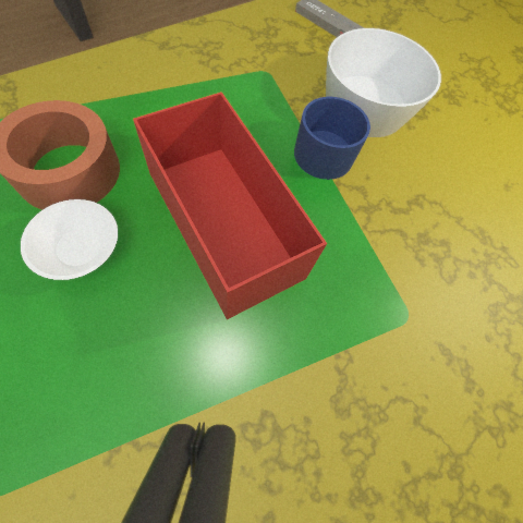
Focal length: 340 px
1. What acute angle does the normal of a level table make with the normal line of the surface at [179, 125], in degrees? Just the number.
90
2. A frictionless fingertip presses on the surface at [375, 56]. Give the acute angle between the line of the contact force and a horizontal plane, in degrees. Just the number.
14
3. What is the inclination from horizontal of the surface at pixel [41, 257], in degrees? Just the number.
46
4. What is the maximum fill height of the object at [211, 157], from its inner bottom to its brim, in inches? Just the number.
3
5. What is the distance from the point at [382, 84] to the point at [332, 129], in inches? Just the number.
5
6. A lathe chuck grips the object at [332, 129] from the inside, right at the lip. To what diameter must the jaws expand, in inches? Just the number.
3
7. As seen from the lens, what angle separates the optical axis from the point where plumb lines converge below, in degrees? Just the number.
25
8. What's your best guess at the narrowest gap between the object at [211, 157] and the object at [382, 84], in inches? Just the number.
6
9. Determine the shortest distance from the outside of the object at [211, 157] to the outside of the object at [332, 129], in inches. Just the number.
3
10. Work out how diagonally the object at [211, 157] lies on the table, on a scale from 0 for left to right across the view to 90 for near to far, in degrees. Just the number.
61
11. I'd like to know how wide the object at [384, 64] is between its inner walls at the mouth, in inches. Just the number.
5
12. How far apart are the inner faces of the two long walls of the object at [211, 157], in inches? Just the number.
3
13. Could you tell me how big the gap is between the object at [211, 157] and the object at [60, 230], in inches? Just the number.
2
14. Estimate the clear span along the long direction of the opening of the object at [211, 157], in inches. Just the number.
7
